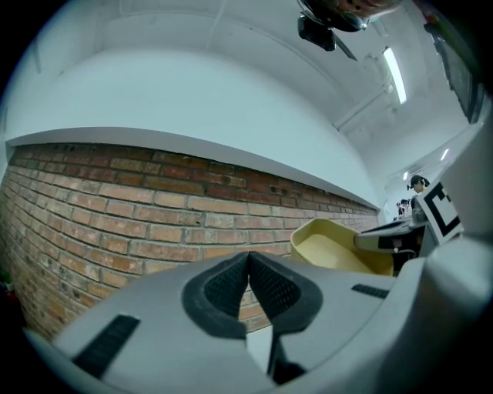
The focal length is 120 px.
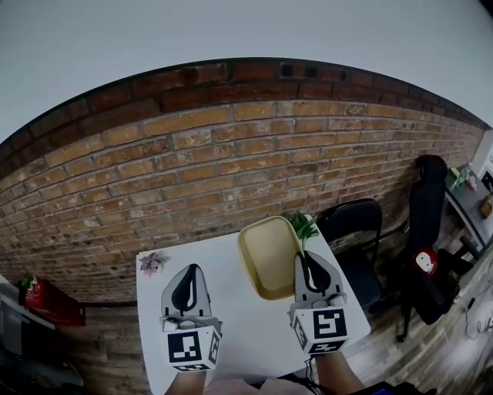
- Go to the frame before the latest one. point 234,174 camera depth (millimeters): 502
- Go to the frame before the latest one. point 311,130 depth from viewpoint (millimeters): 795
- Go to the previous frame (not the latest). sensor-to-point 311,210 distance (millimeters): 655
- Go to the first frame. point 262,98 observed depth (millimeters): 629
